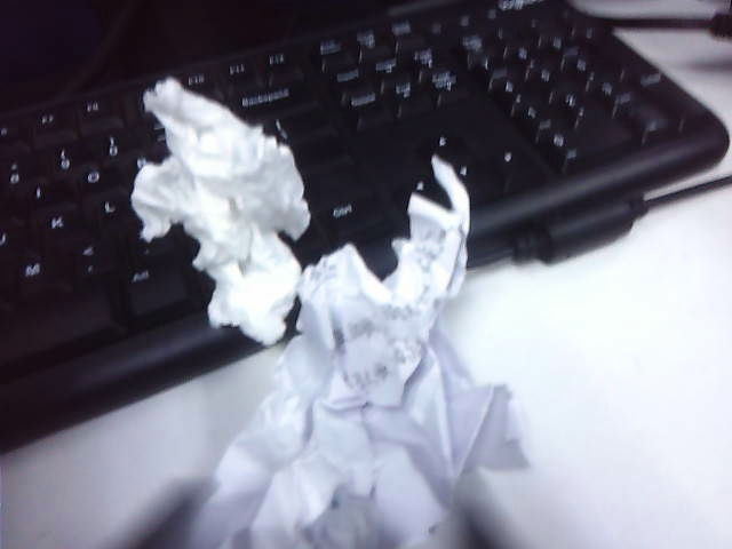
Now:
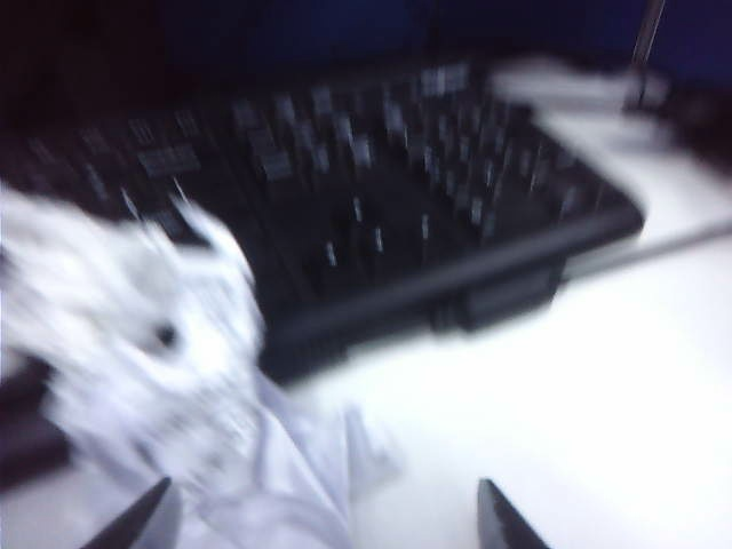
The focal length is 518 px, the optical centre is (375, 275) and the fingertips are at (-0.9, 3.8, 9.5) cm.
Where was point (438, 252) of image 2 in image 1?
[521, 179]
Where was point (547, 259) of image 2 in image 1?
[628, 185]
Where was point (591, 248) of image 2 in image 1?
[675, 174]
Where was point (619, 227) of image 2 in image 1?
[703, 151]
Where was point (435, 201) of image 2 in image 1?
[517, 128]
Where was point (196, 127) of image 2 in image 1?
[285, 64]
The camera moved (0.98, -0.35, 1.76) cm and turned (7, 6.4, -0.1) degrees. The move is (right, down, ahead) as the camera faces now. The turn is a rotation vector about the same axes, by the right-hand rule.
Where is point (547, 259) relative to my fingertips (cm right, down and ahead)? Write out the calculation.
In image 1: (628, 185)
Lens distortion: small
Corrected for the turn = (628, 185) rotated by (-7, -6.4, 0.1) degrees = (557, 252)
Parallax in x = 557 - 547 = 10 px
Pixels from centre = 557 - 375 = 182 px
Depth = (focal length · move right - pixels from centre · move ahead) / parallax = (518 · 0.98 - 182 · 1.76) / 10 = (507.64 - 320.32) / 10 = 187.32 / 10 = 18.7 cm
Right of the camera = (x - centre x) · depth / focal length = (547 - 375) · 18.7 / 518 = 6.2 cm
Down from the camera = (y - centre y) · depth / focal length = (259 - 275) · 18.7 / 518 = -0.6 cm
From the fingertips = (right, down, depth) - fingertips = (6.2, -0.6, 18.7) - (-0.9, 3.8, 9.5) = (7.1, -4.4, 9.2) cm
Would the fingertips close on that exact spot? no
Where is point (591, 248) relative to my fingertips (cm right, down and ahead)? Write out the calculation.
In image 1: (675, 174)
Lens distortion: small
Corrected for the turn = (675, 174) rotated by (-7, -6.4, 0.1) degrees = (598, 243)
Parallax in x = 598 - 591 = 7 px, too small to triangulate
Depth ≈ 20.7 cm
Right of the camera = (x - centre x) · depth / focal length = (591 - 375) · 20.7 / 518 = 8.6 cm
Down from the camera = (y - centre y) · depth / focal length = (248 - 275) · 20.7 / 518 = -1.1 cm
From the fingertips = (right, down, depth) - fingertips = (8.6, -1.1, 20.7) - (-0.9, 3.8, 9.5) = (9.5, -4.9, 11.2) cm
Would the fingertips close on that exact spot? no
